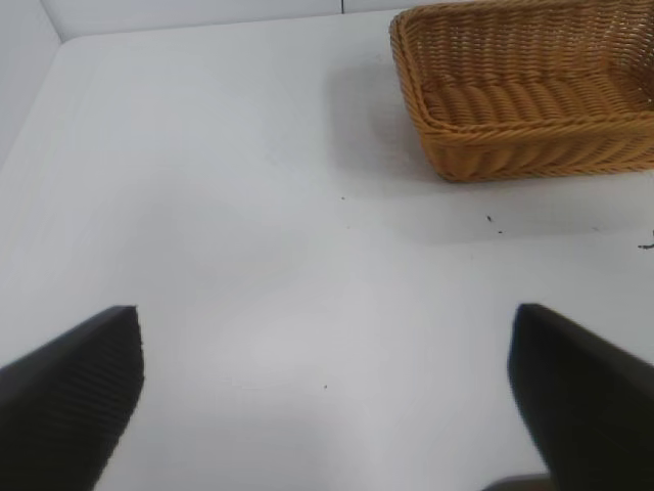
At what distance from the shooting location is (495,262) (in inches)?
15.61

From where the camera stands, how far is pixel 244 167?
0.464 meters

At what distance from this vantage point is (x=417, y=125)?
15.12 inches

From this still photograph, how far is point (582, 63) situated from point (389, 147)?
8.35 inches

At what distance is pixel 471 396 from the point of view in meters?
0.338

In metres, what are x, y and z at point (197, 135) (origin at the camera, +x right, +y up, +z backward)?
(-0.126, 0.090, -0.492)

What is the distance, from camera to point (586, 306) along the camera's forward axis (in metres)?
0.373

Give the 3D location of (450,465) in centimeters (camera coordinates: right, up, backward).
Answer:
(6.9, -13.8, -31.4)

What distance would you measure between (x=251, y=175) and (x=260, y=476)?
243mm

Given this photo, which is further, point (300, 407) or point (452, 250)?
point (452, 250)

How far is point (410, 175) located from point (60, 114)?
0.345 m

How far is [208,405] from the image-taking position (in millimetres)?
336

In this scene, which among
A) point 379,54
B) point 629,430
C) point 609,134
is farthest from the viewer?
point 379,54

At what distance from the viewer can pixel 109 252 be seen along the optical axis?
1.343 feet

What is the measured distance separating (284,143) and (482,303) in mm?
226

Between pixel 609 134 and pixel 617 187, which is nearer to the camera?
pixel 609 134

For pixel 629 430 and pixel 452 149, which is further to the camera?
pixel 452 149

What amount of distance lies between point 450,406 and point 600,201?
219 millimetres

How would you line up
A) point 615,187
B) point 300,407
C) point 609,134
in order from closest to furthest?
point 300,407 < point 609,134 < point 615,187

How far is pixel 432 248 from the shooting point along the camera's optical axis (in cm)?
40.5

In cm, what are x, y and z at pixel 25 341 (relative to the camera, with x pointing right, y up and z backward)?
(-21.2, -7.5, -36.5)

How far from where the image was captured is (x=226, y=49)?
0.577m

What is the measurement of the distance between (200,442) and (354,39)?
43.9cm
